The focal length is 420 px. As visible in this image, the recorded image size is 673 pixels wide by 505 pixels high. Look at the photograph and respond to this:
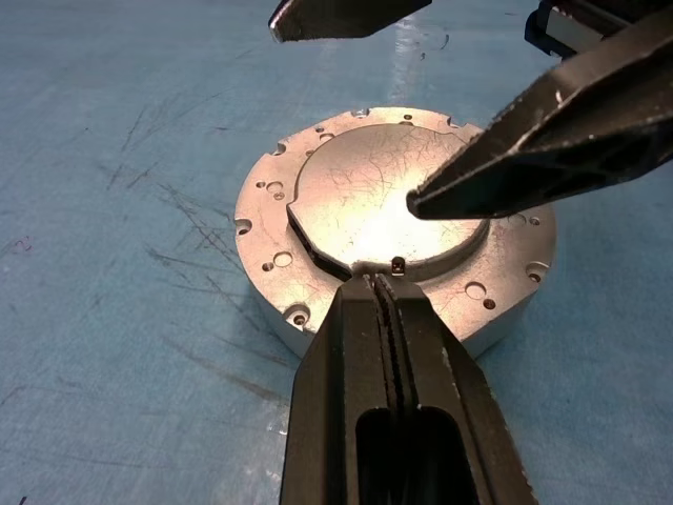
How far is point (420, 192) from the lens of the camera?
7.6 centimetres

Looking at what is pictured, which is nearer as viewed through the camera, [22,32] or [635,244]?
[635,244]

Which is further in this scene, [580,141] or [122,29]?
[122,29]

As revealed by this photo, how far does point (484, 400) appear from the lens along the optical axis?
61mm

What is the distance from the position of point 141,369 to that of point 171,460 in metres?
0.03

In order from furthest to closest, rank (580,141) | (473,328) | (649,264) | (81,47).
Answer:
(81,47)
(649,264)
(473,328)
(580,141)

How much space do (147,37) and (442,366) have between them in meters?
0.33

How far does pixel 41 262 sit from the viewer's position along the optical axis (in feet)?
0.52

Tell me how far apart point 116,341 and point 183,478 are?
52 mm

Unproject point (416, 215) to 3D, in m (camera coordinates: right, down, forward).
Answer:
(0.015, -0.007, 0.075)

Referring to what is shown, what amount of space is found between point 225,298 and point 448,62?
8.29 inches

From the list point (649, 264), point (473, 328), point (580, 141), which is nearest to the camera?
point (580, 141)

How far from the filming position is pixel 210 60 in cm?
26.8

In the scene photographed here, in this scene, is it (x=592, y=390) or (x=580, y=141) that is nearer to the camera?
(x=580, y=141)

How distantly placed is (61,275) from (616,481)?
0.19 meters

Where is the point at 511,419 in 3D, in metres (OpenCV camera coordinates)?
(0.051, 0.046, 0.116)

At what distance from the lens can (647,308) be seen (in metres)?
0.14

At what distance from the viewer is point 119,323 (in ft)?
0.46

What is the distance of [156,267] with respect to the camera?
156mm

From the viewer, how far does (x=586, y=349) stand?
129 mm

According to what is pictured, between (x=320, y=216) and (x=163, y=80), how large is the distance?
193mm

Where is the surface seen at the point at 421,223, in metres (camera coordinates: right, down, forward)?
(0.025, -0.009, 0.117)

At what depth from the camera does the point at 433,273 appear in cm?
11.3
